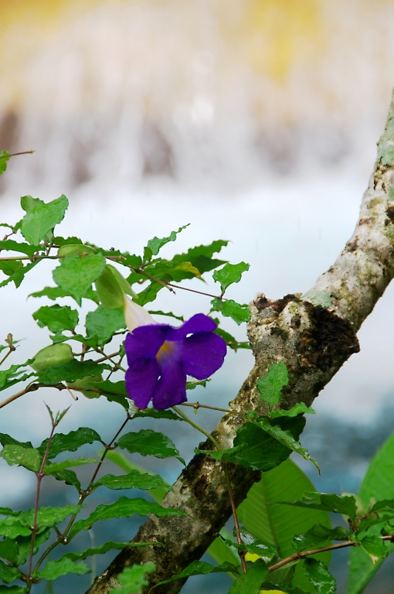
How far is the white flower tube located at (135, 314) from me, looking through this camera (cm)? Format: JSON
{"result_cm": 38.2}
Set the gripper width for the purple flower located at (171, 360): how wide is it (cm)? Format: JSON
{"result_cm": 4.9}
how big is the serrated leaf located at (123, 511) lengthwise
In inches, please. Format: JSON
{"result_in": 1.9}
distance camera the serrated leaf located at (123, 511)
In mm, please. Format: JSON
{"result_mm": 363}
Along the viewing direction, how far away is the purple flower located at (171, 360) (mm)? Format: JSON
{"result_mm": 388}
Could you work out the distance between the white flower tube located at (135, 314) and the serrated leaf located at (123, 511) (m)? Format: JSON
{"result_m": 0.087}
